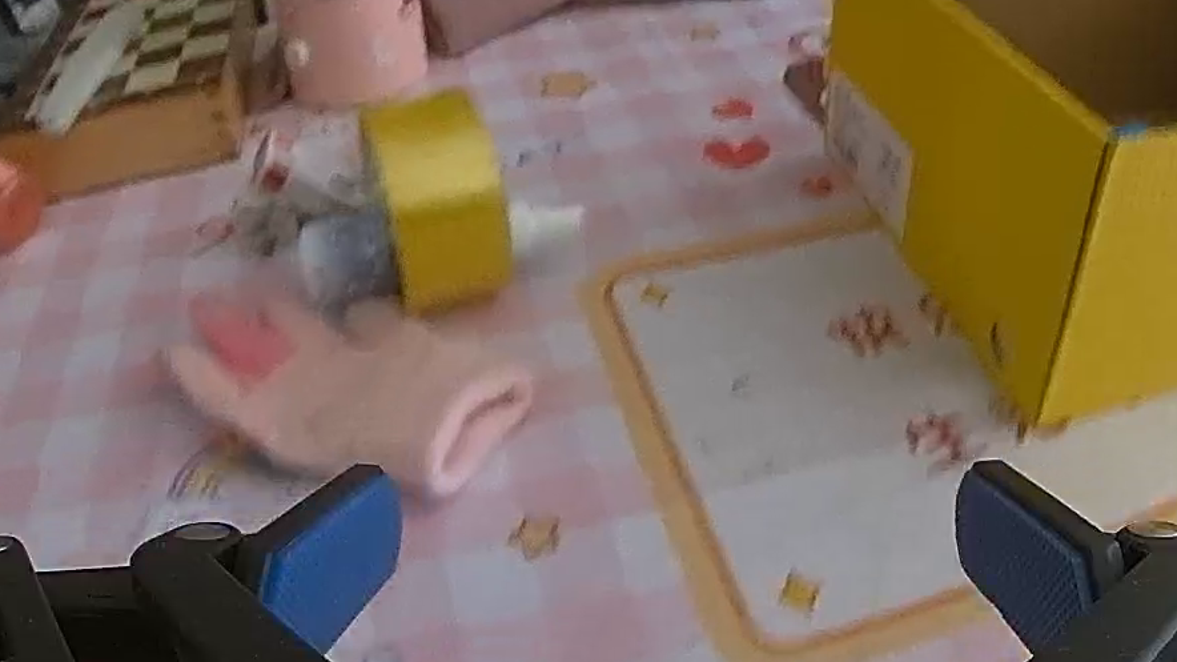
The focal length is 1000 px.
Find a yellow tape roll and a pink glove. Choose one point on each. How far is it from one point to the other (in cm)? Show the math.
Yellow tape roll: pixel (437, 167), depth ≈ 34.1 cm
Pink glove: pixel (393, 396), depth ≈ 32.6 cm
Offset in the image plane ≈ 7.9 cm
Depth offset = 34.1 − 32.6 = 1.5 cm
Straight-line distance = √(offset in the image plane² + depth offset²) = √(7.9² + 1.5²) = 8.0 cm
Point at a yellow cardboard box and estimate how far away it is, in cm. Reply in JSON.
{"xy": [1155, 161], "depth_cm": 27.0}
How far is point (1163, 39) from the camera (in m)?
0.505
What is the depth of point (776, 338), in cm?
37.6
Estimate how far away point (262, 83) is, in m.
0.564
